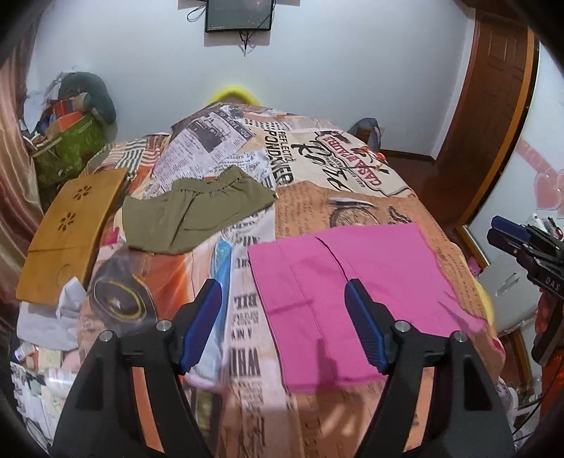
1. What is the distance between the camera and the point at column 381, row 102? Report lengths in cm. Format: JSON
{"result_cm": 147.0}
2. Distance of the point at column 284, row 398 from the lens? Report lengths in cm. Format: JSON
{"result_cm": 14.9}
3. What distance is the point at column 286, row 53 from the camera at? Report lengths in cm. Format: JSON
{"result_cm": 109.6}
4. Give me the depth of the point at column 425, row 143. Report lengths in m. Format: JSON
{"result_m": 1.867}
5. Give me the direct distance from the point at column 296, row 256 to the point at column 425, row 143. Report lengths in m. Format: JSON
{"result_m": 2.413}
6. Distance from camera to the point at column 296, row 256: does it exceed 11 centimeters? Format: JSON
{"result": true}
